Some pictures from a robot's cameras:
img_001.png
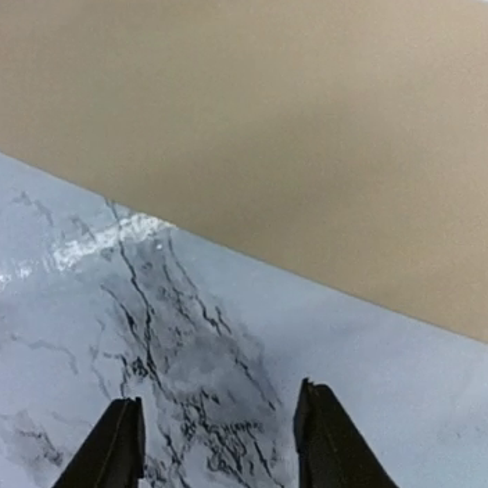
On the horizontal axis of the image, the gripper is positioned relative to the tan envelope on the left.
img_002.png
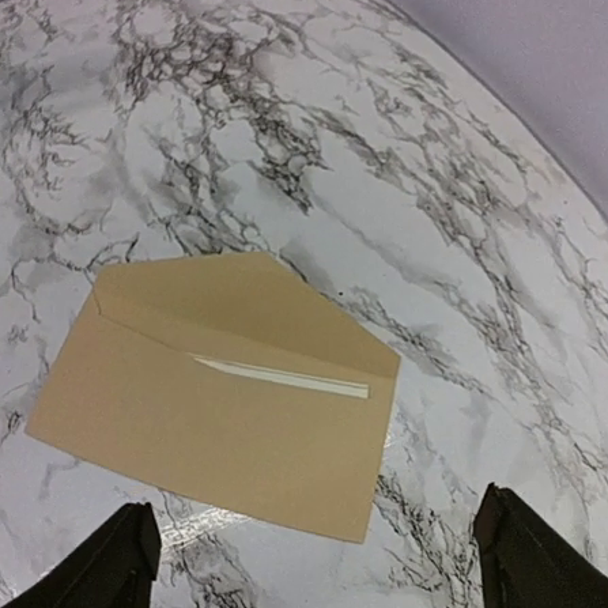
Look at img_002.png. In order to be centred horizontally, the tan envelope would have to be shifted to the right.
